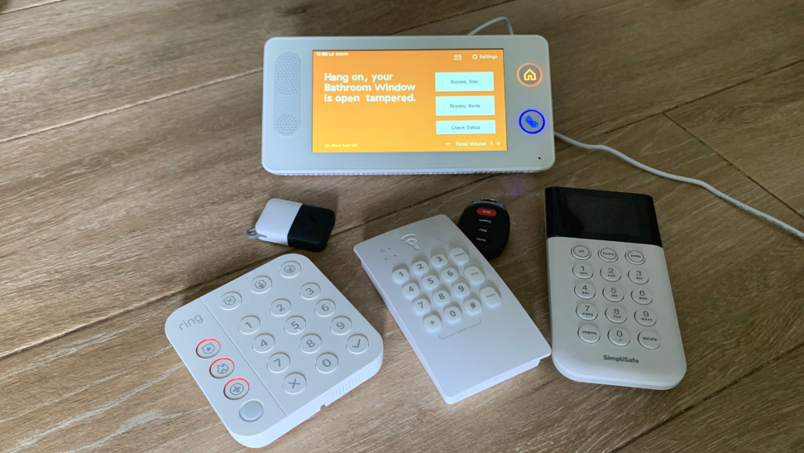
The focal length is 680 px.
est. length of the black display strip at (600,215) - 8.4 cm
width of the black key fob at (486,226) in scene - 3.7 cm
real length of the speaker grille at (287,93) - 6.8 cm
